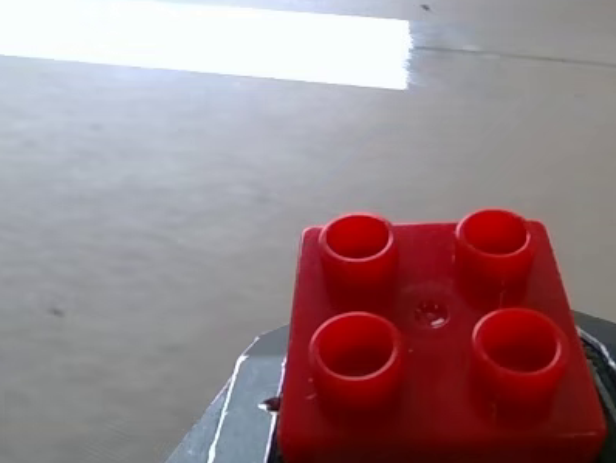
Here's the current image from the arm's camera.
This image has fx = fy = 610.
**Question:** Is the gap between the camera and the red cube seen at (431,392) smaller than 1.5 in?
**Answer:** Nope.

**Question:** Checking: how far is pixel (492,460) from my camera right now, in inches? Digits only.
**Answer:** 2

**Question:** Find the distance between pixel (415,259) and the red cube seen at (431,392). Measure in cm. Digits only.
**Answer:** 2

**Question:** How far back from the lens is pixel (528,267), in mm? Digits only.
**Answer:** 70

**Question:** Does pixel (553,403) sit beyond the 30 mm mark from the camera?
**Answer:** Yep.

